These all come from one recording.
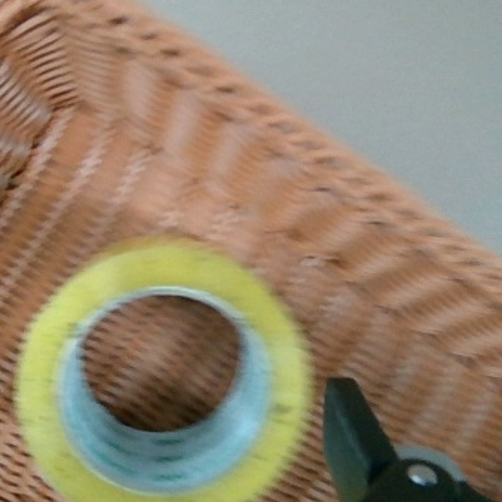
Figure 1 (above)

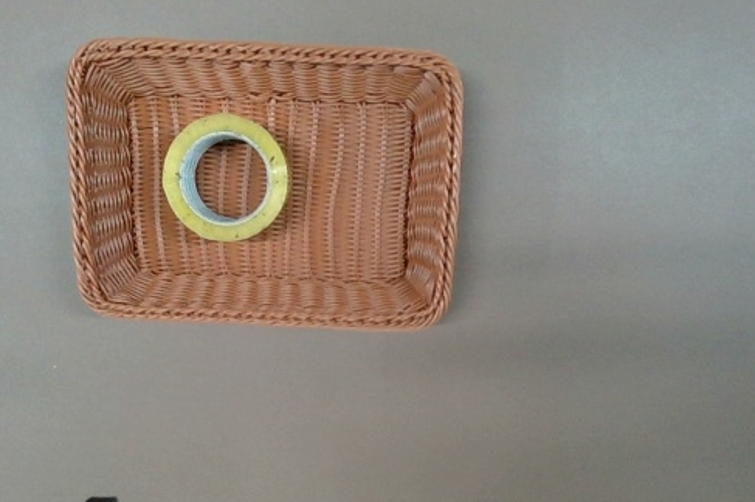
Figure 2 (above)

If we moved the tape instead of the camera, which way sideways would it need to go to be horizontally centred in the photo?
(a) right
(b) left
(a)
